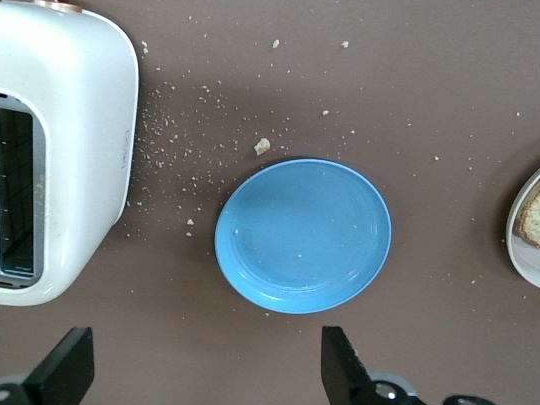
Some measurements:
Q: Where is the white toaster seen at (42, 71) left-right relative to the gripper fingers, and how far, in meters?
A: left: 0.106
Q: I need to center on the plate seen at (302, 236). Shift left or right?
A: right
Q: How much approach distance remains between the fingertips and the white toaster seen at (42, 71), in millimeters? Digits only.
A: 82
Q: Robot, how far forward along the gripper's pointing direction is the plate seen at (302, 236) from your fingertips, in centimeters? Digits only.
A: 28.8
